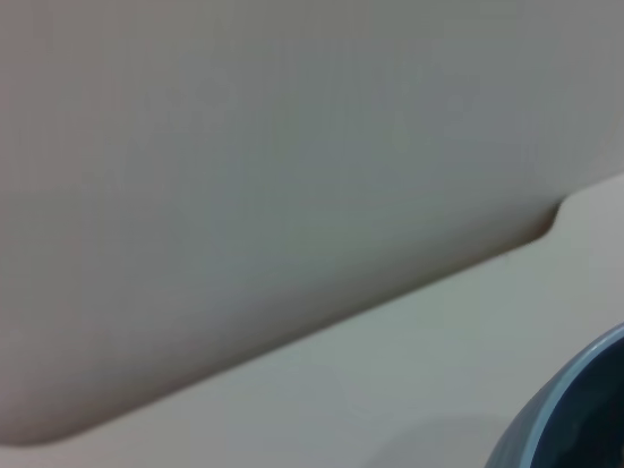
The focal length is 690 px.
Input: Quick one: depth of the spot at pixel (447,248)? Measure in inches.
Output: 16.8 inches
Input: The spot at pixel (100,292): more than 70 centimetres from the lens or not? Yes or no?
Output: No
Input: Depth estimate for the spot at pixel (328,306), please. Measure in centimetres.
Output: 39.7 centimetres
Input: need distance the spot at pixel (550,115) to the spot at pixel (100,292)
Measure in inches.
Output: 10.4 inches
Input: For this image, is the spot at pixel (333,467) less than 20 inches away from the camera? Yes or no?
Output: Yes
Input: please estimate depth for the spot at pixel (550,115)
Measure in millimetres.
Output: 399 millimetres
